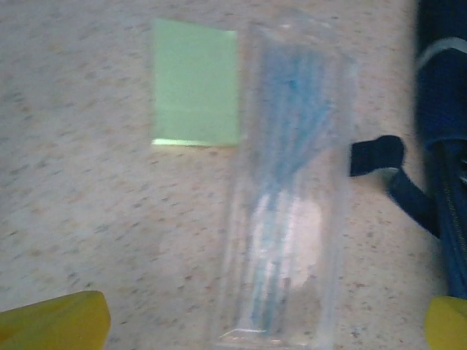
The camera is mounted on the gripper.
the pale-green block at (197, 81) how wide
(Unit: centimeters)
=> about 5.3 cm
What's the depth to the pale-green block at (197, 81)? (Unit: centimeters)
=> about 19.6 cm
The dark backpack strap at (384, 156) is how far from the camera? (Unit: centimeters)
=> about 21.6 cm
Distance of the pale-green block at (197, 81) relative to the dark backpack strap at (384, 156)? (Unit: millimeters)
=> about 133 mm
